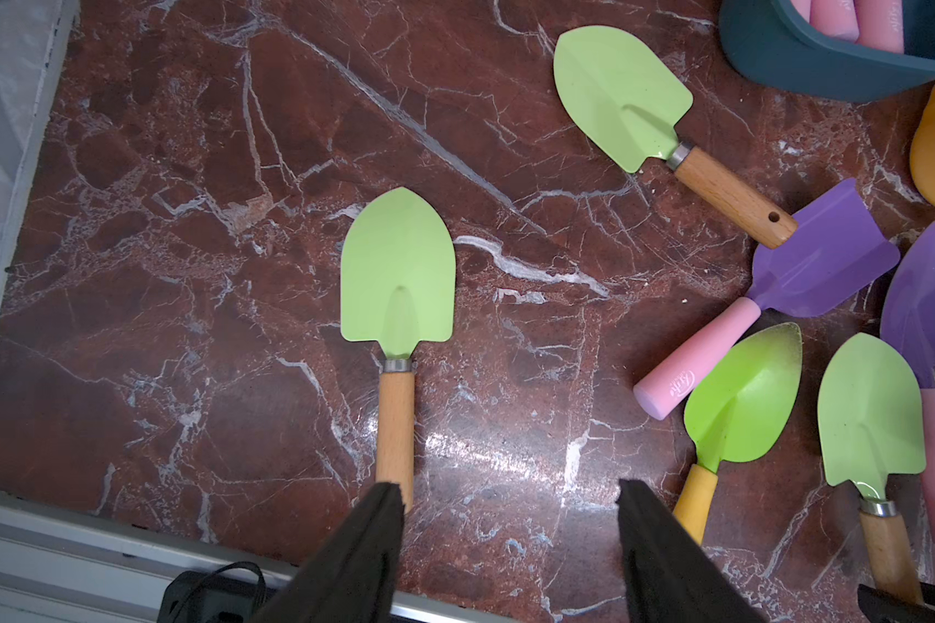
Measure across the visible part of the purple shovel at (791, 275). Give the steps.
Real span ≈ 18.8 cm
Edges: (650, 372), (873, 220)
Span in the image = √((873 - 650)² + (372 - 220)²) = 270 px
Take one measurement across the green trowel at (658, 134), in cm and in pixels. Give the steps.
Real span ≈ 18.6 cm
Edges: (563, 33), (761, 243)
Span in the image = √((761 - 563)² + (243 - 33)²) = 289 px
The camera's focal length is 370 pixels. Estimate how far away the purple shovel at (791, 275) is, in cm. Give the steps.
Distance = focal length · real span / span in the image = 370 · 18.8 / 270 = 25.8 cm
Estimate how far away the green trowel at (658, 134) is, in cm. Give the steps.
Distance = focal length · real span / span in the image = 370 · 18.6 / 289 = 23.8 cm
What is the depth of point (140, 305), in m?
0.24
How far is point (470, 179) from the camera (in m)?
0.25
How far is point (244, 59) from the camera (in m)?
0.24
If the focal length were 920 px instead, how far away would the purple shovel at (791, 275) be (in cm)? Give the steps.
Distance = focal length · real span / span in the image = 920 · 18.8 / 270 = 64.1 cm
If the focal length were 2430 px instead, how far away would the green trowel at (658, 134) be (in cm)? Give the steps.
Distance = focal length · real span / span in the image = 2430 · 18.6 / 289 = 156.4 cm
